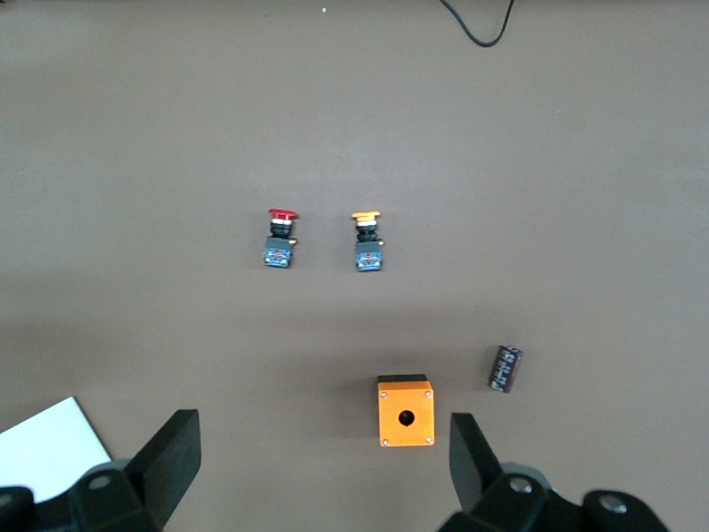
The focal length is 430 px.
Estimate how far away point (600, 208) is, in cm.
60.3
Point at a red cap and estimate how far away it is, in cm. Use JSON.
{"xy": [279, 213], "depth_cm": 58.3}
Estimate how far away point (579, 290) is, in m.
0.614
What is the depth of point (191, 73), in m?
0.595
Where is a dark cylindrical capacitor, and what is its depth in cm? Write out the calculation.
Pixel: (507, 357)
Edges: (497, 390), (512, 347)
Size in the image = √((512 − 497)² + (390 − 347)²) = 46 px
Real size ≈ 6.4 cm
Depth = focal length × real size / size in the image = 430 × 6.4 / 46 = 59.8 cm
